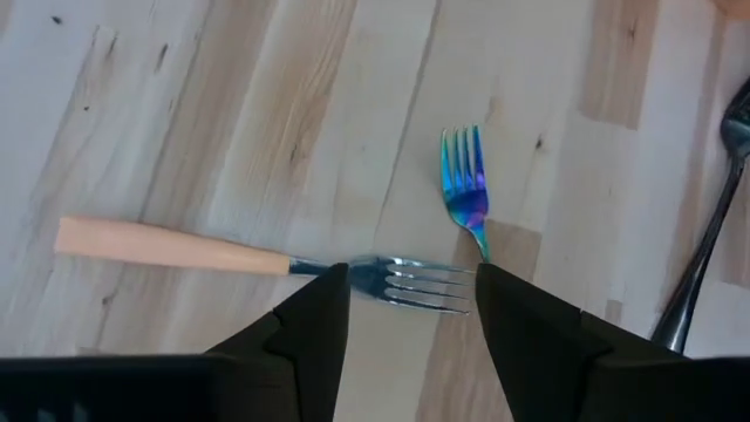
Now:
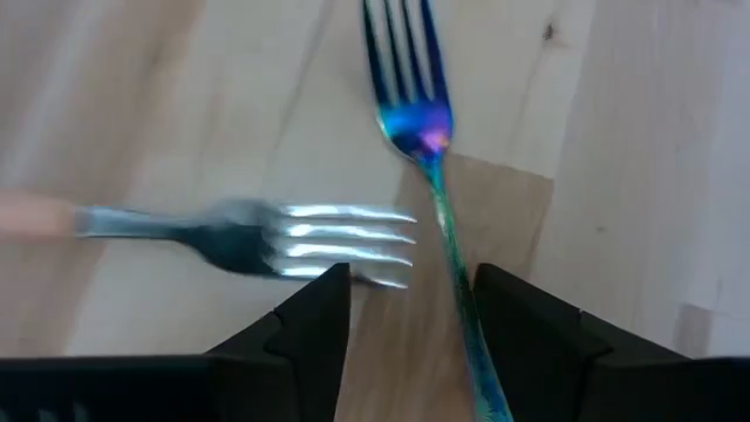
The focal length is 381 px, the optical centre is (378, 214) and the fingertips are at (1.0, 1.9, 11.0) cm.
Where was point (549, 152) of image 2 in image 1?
[539, 216]
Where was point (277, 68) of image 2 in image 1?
[378, 162]
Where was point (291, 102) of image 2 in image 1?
[389, 185]
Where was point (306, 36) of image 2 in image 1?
[395, 141]
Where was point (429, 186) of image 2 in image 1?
[475, 242]
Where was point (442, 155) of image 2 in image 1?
[483, 223]
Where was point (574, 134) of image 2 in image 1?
[553, 205]
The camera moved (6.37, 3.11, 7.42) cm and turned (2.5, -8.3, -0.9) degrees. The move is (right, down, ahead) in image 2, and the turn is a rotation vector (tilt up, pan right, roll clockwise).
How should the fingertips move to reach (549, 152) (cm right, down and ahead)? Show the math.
Match in image 1: (539, 216)
Lens distortion: small
Corrected for the turn = (539, 216) rotated by (-2.5, 8.3, 0.9) degrees = (609, 237)
Shift in y = 237 - 152 = 85 px
Pixels from centre = 237 - 214 = 23 px
Depth = (focal length * move down - pixels from centre * move ahead) / shift = (381 * 3.11 - 23 * 7.42) / 85 = (1184.91 - 170.66) / 85 = 1014.25 / 85 = 11.9 cm
Right of the camera = (x - centre x) * depth / focal length = (549 - 378) * 11.9 / 381 = 5.3 cm
Down from the camera = (y - centre y) * depth / focal length = (152 - 214) * 11.9 / 381 = -1.9 cm
From the fingertips = (right, down, depth) - fingertips = (5.3, -1.9, 11.9) - (1.0, 1.9, 11.0) = (4.3, -3.8, 0.9) cm
Between the fingers? no
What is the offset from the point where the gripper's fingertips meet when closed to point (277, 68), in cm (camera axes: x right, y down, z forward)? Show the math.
Match in image 1: (378, 162)
Lens distortion: small
Corrected for the turn = (378, 162) rotated by (-2.5, 8.3, 0.9) degrees = (434, 179)
Shift in x = 434 - 277 = 157 px
Pixels from centre = 434 - 378 = 56 px
Depth = (focal length * move right - pixels from centre * move ahead) / shift = (381 * 6.37 - 56 * 7.42) / 157 = (2426.97 - 415.52) / 157 = 2011.45 / 157 = 12.8 cm
Right of the camera = (x - centre x) * depth / focal length = (277 - 378) * 12.8 / 381 = -3.4 cm
Down from the camera = (y - centre y) * depth / focal length = (68 - 214) * 12.8 / 381 = -4.9 cm
From the fingertips = (right, down, depth) - fingertips = (-3.4, -4.9, 12.8) - (1.0, 1.9, 11.0) = (-4.4, -6.8, 1.8) cm
Between the fingers? no
